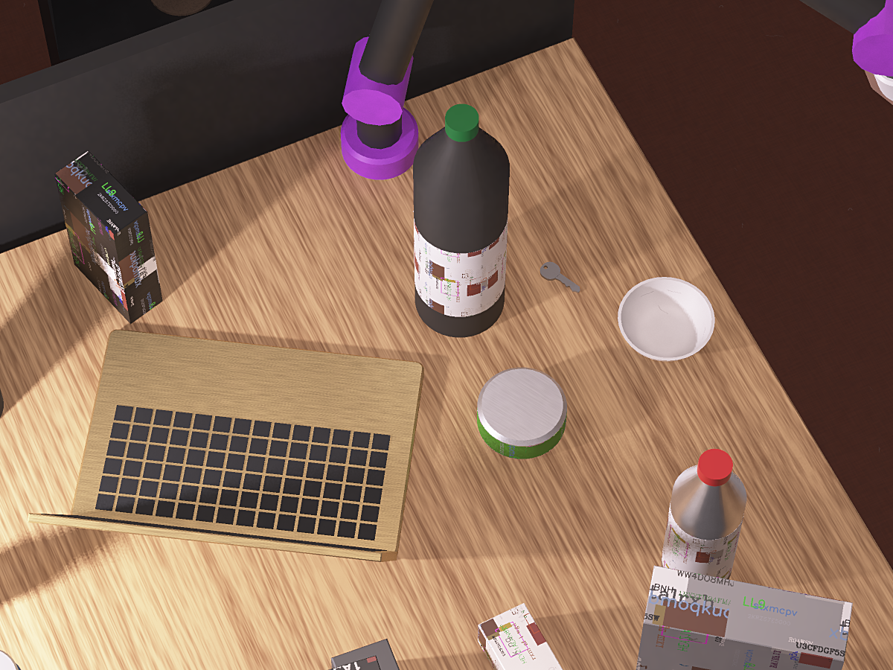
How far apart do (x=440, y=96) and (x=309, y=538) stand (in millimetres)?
522

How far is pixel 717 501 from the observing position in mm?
2373

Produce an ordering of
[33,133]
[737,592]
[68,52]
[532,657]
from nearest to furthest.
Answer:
[737,592] → [532,657] → [33,133] → [68,52]

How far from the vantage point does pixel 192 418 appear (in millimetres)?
2592

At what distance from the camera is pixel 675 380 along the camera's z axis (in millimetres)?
2628

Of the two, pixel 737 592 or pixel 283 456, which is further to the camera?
pixel 283 456

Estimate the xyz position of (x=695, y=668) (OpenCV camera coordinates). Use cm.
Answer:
(21.2, 28.4, 232.4)

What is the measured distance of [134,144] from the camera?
2.688 meters

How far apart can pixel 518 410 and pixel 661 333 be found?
0.579ft

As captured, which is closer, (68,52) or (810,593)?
(810,593)

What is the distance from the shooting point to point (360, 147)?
272.1 centimetres

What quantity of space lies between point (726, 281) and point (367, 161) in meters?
1.125

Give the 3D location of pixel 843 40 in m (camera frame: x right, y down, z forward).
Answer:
(0.574, -0.425, 3.940)

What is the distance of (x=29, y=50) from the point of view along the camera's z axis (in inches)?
154.60

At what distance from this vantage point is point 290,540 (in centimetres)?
241.0

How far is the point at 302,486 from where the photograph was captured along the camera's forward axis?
2.556 metres

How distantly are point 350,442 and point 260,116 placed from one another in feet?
1.226
